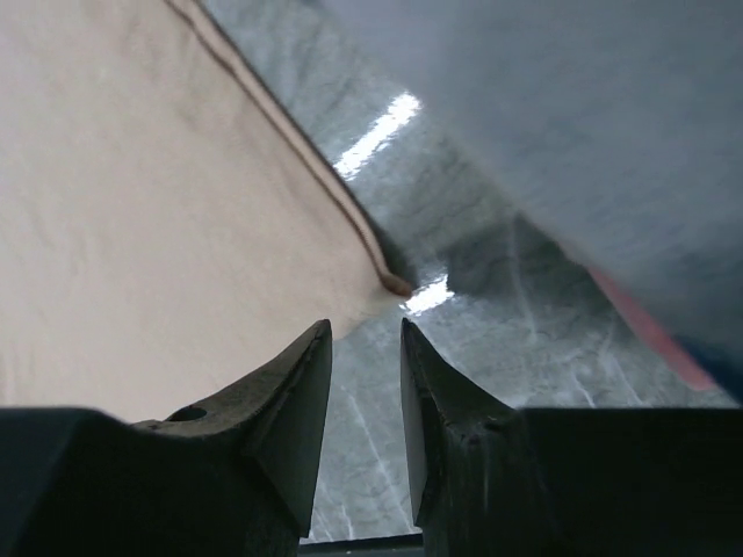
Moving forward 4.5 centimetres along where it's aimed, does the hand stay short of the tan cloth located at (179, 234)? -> Yes.
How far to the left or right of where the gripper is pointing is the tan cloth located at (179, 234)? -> Left by 8.9 centimetres.
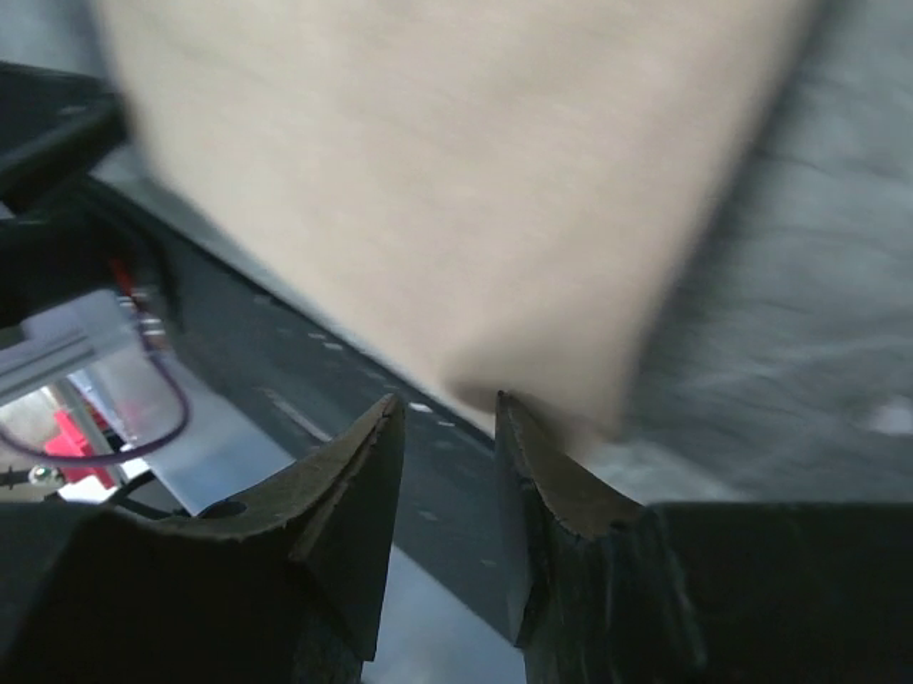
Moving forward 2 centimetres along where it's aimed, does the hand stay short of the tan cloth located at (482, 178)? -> Yes.
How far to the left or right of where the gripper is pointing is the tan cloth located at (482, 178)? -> Right by 0.9 centimetres.
